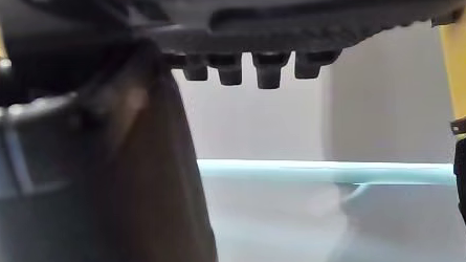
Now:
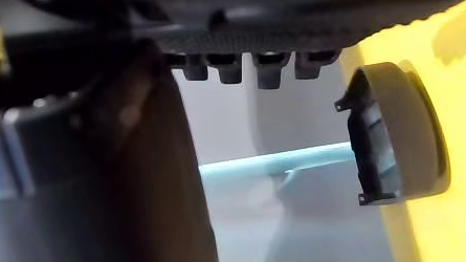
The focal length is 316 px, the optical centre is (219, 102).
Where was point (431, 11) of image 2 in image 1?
on the gripper
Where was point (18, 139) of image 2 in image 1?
on the gripper
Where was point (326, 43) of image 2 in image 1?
on the gripper
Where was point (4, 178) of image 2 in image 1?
moved
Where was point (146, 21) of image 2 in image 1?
on the gripper
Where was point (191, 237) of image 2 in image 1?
on the gripper
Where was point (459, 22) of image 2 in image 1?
out of view
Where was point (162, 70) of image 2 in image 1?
on the gripper
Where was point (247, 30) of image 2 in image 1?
on the gripper
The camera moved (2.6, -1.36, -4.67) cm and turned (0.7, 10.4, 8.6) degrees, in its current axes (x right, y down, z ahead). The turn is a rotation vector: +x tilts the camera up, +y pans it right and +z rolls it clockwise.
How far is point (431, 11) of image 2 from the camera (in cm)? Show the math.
Match in image 1: it moves with the camera, so can't triangulate
Estimated depth: about 6.7 cm
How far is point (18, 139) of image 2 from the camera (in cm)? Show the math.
Match in image 1: it moves with the camera, so can't triangulate
Estimated depth: about 4.6 cm
